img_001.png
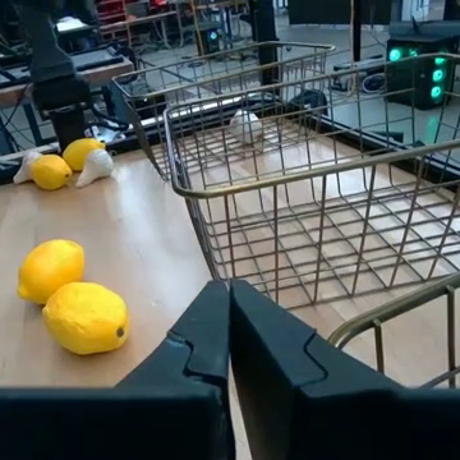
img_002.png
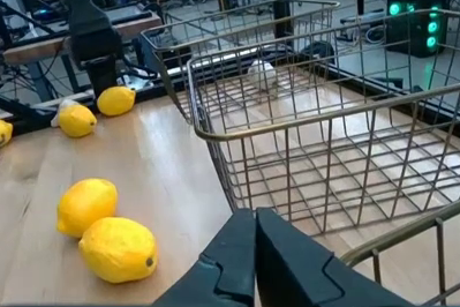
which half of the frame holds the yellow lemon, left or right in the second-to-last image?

left

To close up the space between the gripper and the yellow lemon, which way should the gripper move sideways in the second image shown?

left

